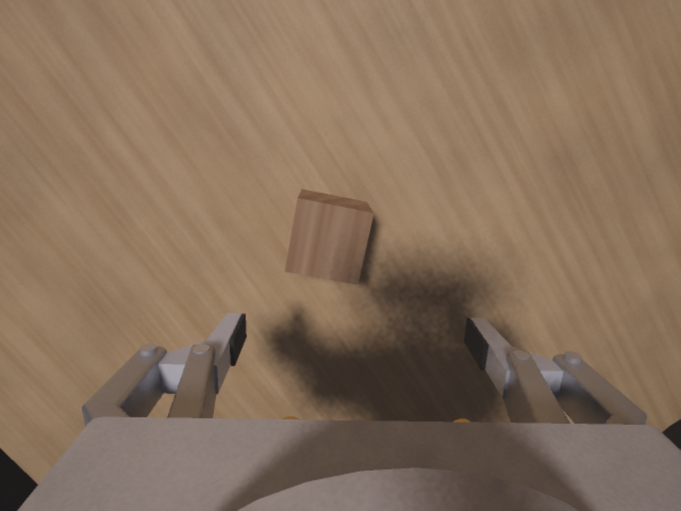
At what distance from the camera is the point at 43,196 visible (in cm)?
22.1

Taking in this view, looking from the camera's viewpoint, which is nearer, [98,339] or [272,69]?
[272,69]

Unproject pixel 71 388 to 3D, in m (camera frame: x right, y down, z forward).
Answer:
(-0.157, 0.077, 0.250)

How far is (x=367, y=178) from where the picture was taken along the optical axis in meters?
0.223

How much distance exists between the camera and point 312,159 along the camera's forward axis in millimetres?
220

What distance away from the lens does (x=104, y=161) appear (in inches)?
8.54

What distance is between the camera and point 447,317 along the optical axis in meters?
0.246

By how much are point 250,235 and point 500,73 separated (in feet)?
0.494

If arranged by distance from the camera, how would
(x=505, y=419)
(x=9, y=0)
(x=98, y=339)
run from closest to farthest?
(x=9, y=0)
(x=98, y=339)
(x=505, y=419)

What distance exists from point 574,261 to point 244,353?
0.635 feet

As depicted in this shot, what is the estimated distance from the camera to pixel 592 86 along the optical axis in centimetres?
21.5

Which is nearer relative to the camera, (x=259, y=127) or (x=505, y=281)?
(x=259, y=127)

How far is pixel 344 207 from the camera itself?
0.192 metres

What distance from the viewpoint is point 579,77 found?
0.699ft

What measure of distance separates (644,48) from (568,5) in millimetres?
44

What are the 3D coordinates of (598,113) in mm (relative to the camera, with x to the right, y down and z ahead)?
(131, -72, 218)

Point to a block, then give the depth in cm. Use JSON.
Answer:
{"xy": [329, 236], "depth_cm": 19.5}
